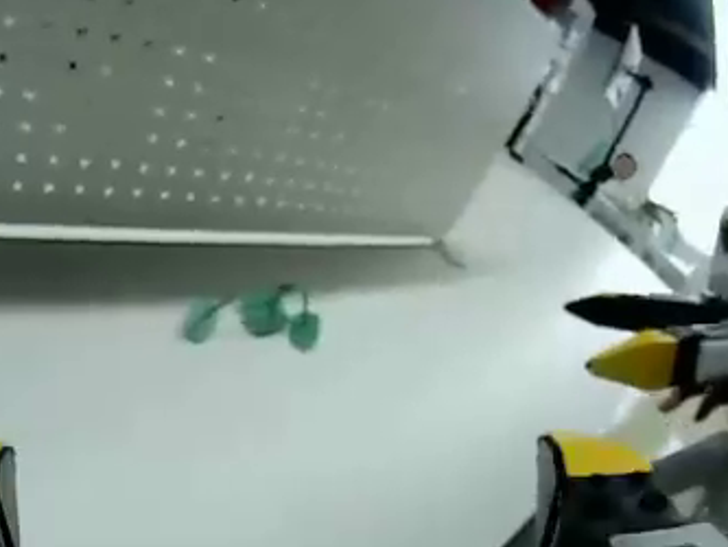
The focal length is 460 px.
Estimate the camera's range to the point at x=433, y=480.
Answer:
Around 13.6 in.
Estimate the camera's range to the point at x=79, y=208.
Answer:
Around 12.9 in.
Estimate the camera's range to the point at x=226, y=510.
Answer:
Around 9.6 in.
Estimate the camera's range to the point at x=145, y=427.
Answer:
Around 10.1 in.
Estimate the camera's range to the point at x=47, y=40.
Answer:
Around 8.8 in.
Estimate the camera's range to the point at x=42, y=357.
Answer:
Around 9.7 in.
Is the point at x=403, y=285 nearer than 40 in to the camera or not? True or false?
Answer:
True.
